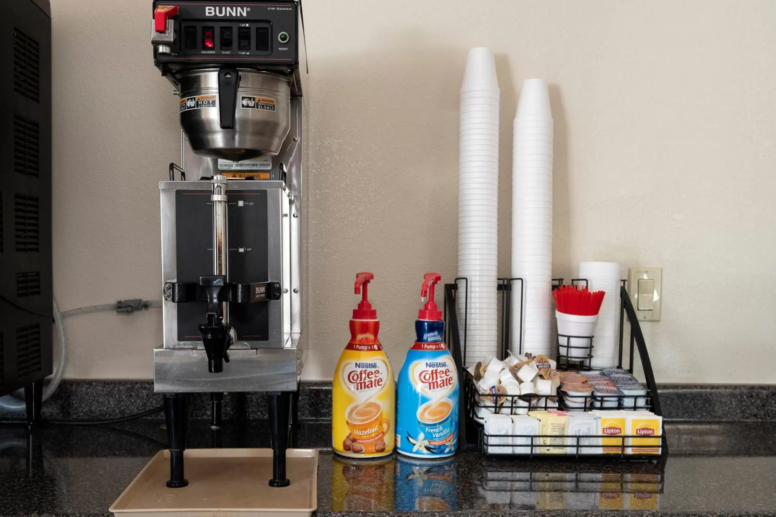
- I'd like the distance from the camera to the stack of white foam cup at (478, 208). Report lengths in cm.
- 189 cm
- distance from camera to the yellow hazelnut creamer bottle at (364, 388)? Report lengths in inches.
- 67 in
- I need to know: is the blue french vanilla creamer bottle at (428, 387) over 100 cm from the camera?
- yes
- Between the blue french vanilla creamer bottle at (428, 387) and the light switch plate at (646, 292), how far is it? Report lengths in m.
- 0.58 m
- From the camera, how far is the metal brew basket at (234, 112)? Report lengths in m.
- 1.58 m
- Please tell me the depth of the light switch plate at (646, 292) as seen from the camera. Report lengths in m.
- 2.01 m
